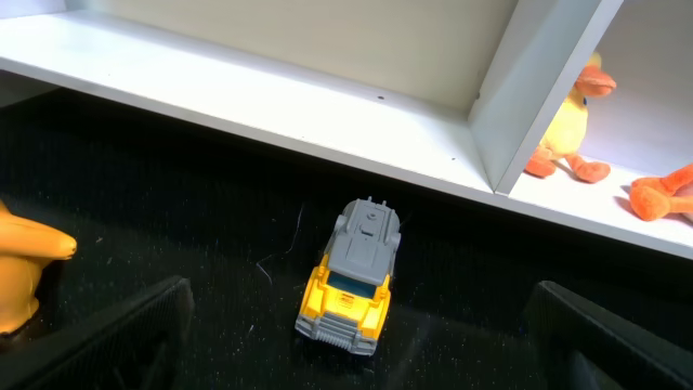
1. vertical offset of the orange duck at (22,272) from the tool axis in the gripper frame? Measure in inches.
Down by 2.2in
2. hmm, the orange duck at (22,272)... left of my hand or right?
Left
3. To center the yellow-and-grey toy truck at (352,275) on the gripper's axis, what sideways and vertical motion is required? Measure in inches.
Right by 0.1in, down by 2.7in
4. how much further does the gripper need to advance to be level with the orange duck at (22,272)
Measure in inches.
3.1in
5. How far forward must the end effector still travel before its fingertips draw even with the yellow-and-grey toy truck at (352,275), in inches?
4.1in
